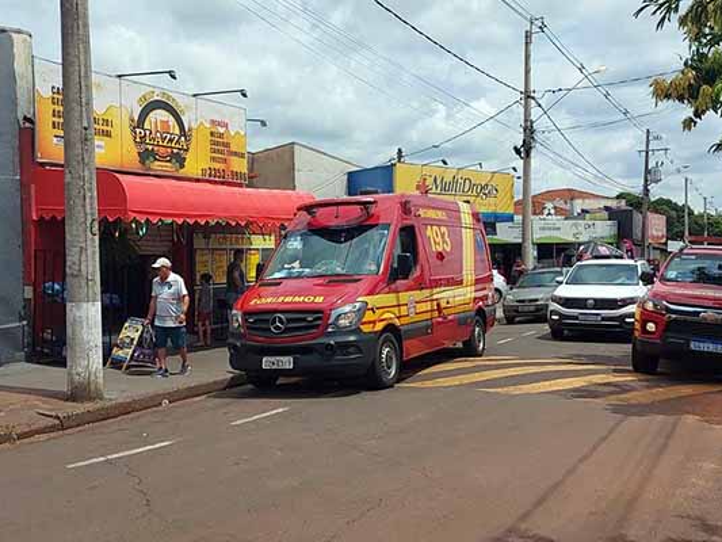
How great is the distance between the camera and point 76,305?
389 inches

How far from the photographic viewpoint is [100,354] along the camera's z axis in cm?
1000

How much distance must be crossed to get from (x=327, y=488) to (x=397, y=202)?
608 cm

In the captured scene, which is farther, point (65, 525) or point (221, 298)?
point (221, 298)

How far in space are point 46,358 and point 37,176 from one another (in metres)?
2.93

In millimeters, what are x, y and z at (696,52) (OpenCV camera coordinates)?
(5887, -3836, 14669)

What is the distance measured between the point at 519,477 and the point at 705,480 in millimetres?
1438

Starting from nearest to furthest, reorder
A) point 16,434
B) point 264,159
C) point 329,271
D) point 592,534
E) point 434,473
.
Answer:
point 592,534 → point 434,473 → point 16,434 → point 329,271 → point 264,159

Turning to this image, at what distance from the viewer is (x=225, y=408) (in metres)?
9.92

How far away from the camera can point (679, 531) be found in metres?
5.28

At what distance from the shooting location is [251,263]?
18.0 metres

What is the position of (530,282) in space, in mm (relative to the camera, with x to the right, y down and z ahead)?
(4506, 306, 22199)

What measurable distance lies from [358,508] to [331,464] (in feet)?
4.21

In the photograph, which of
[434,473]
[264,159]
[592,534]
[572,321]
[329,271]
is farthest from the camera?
[264,159]

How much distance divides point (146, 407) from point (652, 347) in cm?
666

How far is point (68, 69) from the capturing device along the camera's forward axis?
980 centimetres

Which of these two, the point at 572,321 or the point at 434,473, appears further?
the point at 572,321

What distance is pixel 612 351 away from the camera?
1485 cm

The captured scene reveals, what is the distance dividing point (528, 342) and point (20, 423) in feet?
34.2

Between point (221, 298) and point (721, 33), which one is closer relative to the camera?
point (721, 33)

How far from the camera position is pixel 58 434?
8847mm

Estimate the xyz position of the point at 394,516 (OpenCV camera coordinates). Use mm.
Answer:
(224, 1632, 5517)

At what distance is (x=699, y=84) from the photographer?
1556cm
